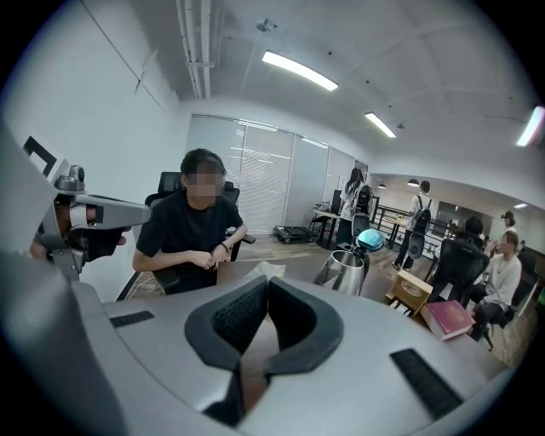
Point [323, 113] and point [173, 208]: which one is nearer to the camera? Answer in JSON.
=> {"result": "point [173, 208]"}
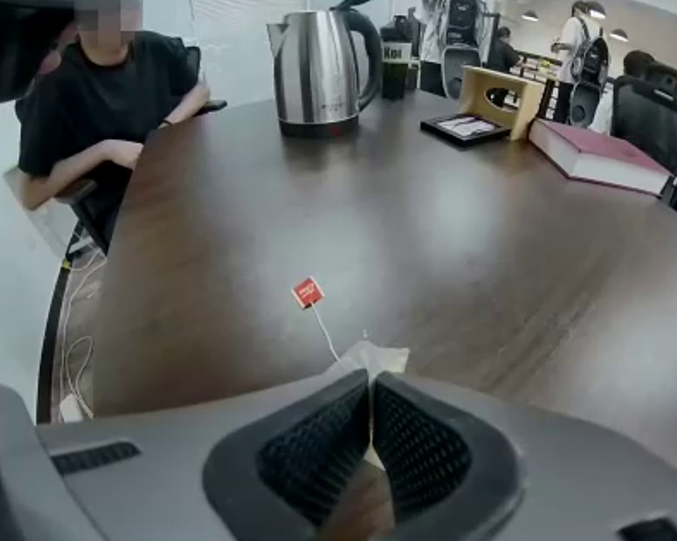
Point [362, 328] and point [410, 33]: which one is nearer to the camera? Answer in JSON.
=> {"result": "point [362, 328]"}
